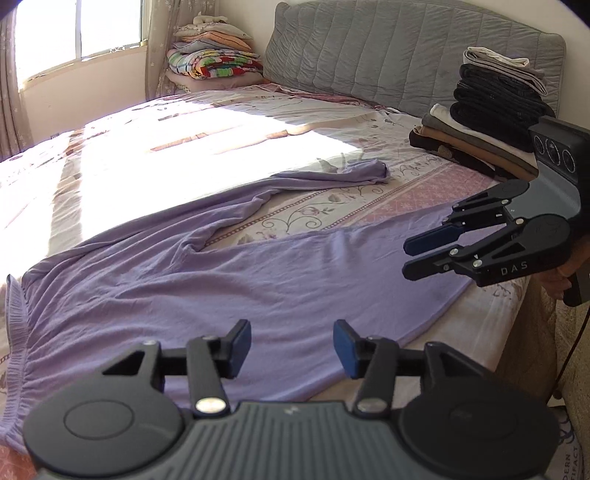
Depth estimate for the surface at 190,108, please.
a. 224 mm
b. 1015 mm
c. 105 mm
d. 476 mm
b.
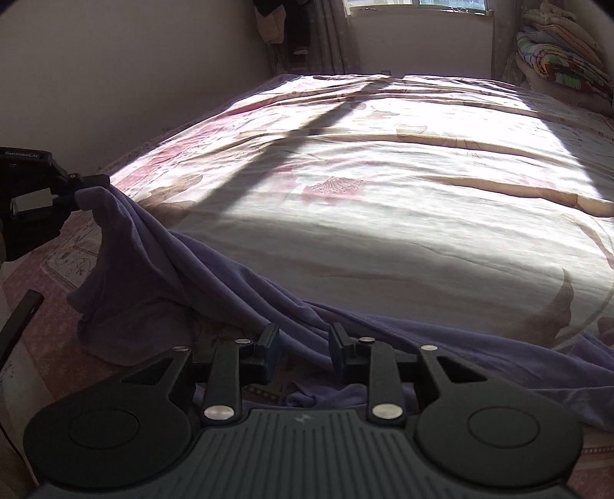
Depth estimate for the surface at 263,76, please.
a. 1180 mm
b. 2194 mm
b.
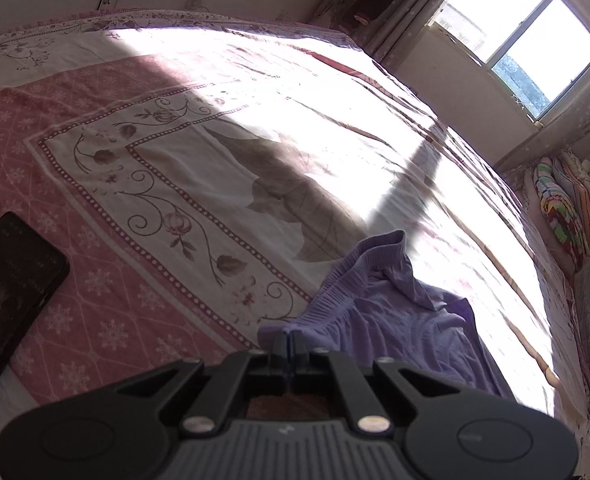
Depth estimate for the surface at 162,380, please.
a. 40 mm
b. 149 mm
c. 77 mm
c.
